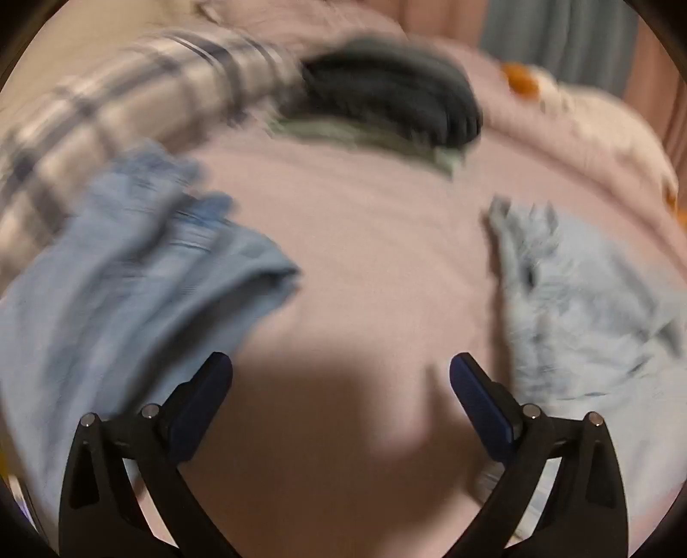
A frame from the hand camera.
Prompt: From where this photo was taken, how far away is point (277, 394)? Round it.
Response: Approximately 11 cm.

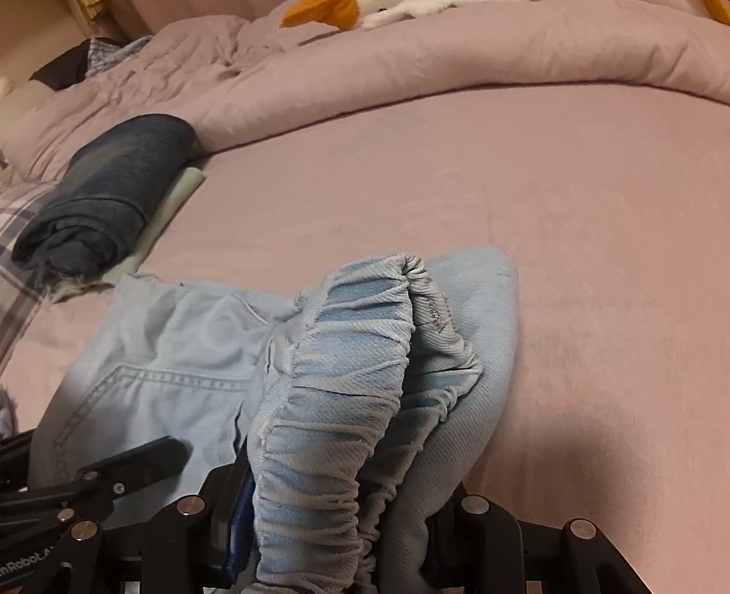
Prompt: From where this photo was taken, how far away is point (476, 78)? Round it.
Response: Approximately 26 cm.

